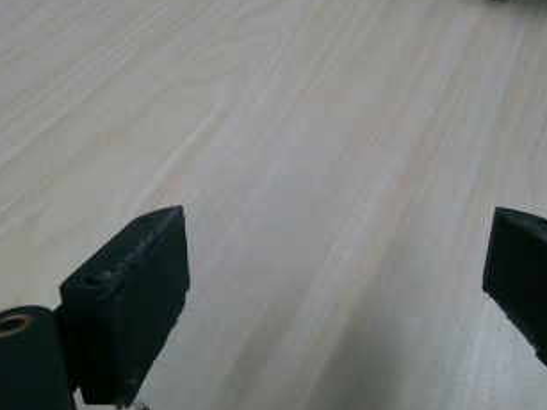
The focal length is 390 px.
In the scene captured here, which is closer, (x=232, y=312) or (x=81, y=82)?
(x=232, y=312)

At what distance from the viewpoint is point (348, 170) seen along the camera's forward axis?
0.17 metres

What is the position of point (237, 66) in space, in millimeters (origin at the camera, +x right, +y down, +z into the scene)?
(-18, -73, 206)

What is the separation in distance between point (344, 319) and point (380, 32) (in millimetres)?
166

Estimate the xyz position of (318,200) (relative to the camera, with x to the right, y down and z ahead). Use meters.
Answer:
(0.019, -0.002, 0.162)

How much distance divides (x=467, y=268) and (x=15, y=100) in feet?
0.73

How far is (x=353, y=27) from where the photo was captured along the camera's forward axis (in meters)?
0.22

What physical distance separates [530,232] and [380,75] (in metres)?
0.14

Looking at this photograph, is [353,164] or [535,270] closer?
[535,270]

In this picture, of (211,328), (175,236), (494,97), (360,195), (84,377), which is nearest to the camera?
(84,377)

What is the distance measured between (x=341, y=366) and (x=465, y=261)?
0.208 feet

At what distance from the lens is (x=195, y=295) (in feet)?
0.47

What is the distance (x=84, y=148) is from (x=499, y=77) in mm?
210

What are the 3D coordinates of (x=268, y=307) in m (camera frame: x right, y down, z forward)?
(-0.002, 0.037, 0.141)

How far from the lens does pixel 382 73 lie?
0.20 meters

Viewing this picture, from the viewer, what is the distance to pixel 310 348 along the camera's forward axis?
13.2cm

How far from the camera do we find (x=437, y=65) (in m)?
0.20

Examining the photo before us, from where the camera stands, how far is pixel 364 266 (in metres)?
0.15

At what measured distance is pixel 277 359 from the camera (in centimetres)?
13.1

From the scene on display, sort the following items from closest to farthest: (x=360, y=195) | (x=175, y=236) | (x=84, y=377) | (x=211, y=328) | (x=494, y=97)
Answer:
(x=84, y=377) → (x=175, y=236) → (x=211, y=328) → (x=360, y=195) → (x=494, y=97)

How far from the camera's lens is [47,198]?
0.553 ft

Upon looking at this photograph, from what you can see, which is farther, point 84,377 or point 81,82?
point 81,82

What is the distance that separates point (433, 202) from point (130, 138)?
0.456 feet
